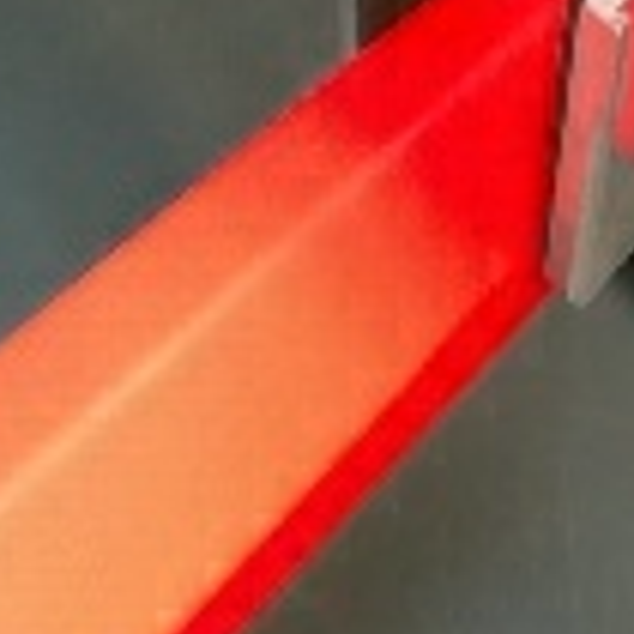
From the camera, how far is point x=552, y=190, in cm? 13.7 centimetres
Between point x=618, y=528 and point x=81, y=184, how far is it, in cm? 12.8 centimetres
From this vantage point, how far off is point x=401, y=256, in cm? 12.4 centimetres
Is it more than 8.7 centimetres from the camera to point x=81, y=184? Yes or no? yes
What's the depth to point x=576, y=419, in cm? 22.0 centimetres
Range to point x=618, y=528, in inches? 8.1 inches
